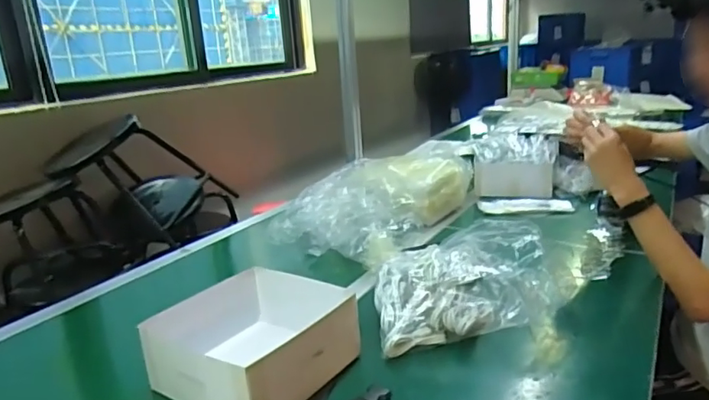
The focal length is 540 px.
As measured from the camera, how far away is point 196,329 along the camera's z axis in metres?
0.755

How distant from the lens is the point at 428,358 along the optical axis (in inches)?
30.41

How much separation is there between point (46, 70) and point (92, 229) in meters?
0.575

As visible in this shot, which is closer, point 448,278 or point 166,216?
point 448,278

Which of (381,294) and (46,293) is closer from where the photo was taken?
(381,294)

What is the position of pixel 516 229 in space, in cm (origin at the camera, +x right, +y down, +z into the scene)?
(25.8, 4.7, 83.9)

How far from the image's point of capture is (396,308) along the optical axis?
78.7cm

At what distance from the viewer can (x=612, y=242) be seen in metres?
1.095

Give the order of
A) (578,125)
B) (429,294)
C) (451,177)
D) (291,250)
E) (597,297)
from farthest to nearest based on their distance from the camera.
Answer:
(451,177) → (291,250) → (578,125) → (597,297) → (429,294)

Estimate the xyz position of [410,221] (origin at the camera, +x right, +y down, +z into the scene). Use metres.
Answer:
(0.118, 0.045, 1.115)

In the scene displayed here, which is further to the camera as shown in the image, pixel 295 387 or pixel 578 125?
pixel 578 125

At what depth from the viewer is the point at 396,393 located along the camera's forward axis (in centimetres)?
66.2

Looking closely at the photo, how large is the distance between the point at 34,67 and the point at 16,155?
1.025ft

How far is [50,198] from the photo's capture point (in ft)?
5.577

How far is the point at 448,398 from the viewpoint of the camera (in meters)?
0.643

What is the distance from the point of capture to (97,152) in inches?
66.31

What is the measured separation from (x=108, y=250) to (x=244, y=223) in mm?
904

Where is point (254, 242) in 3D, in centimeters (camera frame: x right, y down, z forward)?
(-21.5, 9.1, 117.0)

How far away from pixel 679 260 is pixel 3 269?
184.5cm

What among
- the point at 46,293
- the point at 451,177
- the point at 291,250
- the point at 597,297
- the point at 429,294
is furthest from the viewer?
the point at 46,293

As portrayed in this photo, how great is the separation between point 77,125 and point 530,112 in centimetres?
178.9

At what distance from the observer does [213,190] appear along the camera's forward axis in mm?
2126

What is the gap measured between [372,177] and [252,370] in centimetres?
66.2
